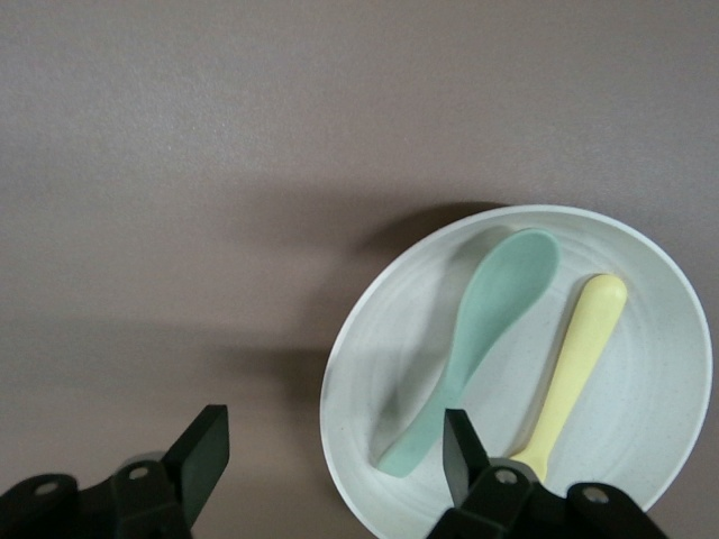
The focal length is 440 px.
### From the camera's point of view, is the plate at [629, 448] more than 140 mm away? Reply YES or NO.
YES

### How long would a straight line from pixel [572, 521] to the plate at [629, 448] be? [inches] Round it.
7 in

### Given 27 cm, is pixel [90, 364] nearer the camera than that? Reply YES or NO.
YES

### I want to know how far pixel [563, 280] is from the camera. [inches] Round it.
9 in

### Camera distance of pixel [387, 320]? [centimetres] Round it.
22 cm

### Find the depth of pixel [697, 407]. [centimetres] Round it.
23 cm

